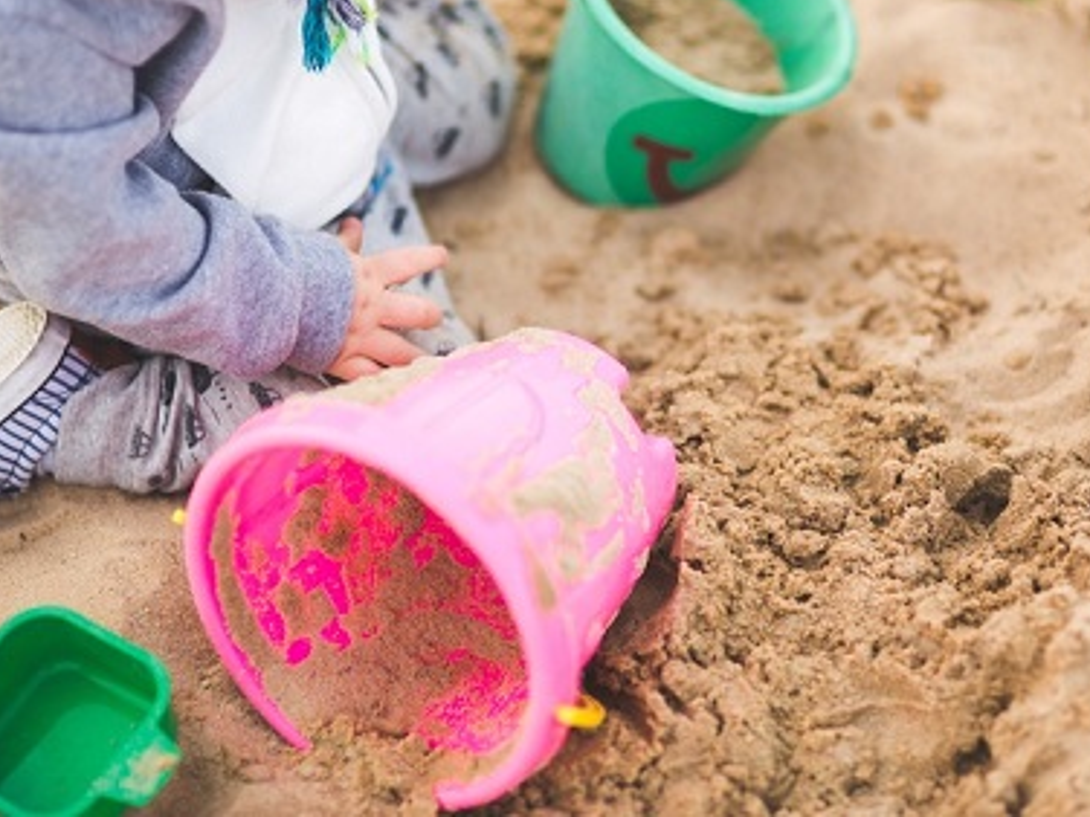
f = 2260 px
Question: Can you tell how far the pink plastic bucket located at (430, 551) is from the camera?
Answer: 1011 millimeters.

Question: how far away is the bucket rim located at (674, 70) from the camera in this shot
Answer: 1116 millimeters.

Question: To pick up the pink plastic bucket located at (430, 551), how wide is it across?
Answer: 178 millimeters.

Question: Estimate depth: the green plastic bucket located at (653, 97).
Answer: 1134 millimeters.

